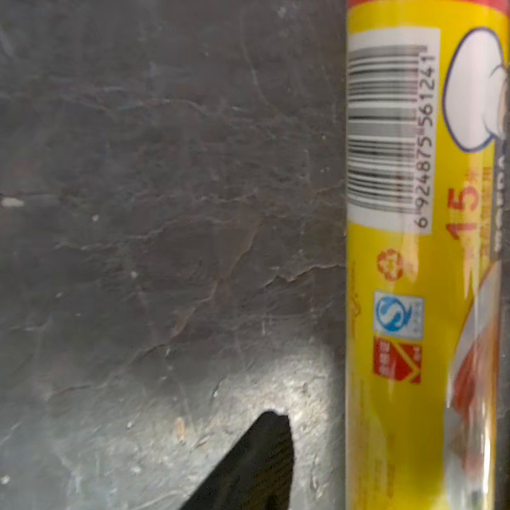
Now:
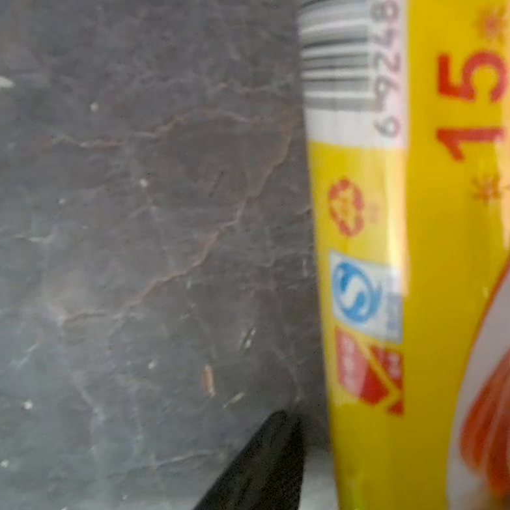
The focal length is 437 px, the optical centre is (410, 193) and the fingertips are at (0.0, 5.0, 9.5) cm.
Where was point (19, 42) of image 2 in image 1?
[33, 171]
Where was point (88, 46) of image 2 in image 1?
[95, 173]
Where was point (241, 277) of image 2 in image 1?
[213, 341]
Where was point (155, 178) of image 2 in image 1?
[144, 269]
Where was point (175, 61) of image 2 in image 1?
[167, 182]
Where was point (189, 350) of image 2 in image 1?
[164, 406]
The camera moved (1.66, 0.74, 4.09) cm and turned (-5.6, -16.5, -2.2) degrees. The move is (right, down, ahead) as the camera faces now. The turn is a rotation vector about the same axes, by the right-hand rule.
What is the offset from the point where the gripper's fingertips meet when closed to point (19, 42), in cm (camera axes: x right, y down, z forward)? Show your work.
Match in image 1: (33, 171)
Lens distortion: small
Without the rotation = (33, 171) rotated by (5.6, 16.5, 2.2) degrees = (212, 125)
Disparity in x = 212 − 19 = 193 px
Pixels from centre = 212 − 410 = -198 px
Depth = (focal length × move right − pixels from centre × move ahead) ÷ disparity = (437 × 1.66 − (-198) × 4.09) ÷ 193 = (725.42 − (-809.82)) ÷ 193 = 1535.24 ÷ 193 = 8.0 cm
Right of the camera ≈ -7.2 cm
Down from the camera ≈ -2.6 cm
Offset = (right, down, depth) − fingertips = (-7.2, -2.6, 8.0) − (0.0, 5.0, 9.5) = (-7.2, -7.6, -1.5) cm
If I closed now, would that point be between the fingertips? no
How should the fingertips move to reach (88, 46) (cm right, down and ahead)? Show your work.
Match in image 1: (95, 173)
Lens distortion: small
Without the rotation = (95, 173) rotated by (5.6, 16.5, 2.2) degrees = (257, 127)
Disparity in x = 257 − 88 = 169 px
Pixels from centre = 257 − 410 = -153 px
Depth = (focal length × move right − pixels from centre × move ahead) ÷ disparity = (437 × 1.66 − (-153) × 4.09) ÷ 169 = (725.42 − (-625.77)) ÷ 169 = 1351.19 ÷ 169 = 8.0 cm
Right of the camera ≈ -5.9 cm
Down from the camera ≈ -2.5 cm
Offset = (right, down, depth) − fingertips = (-5.9, -2.5, 8.0) − (0.0, 5.0, 9.5) = (-5.9, -7.5, -1.5) cm
If I closed now, would that point be between the fingertips? no
